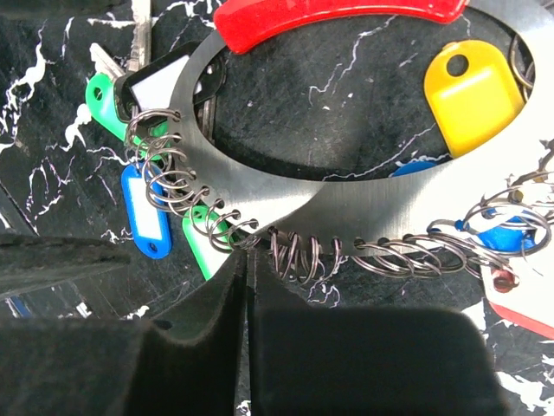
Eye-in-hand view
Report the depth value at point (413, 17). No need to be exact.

11 centimeters

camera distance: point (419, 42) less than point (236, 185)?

Yes

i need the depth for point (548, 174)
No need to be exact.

10 centimeters

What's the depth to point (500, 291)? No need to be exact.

12 centimeters

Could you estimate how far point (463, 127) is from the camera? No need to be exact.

11 centimeters

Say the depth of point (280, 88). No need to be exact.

14 centimeters

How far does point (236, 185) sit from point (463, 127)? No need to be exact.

8 centimeters

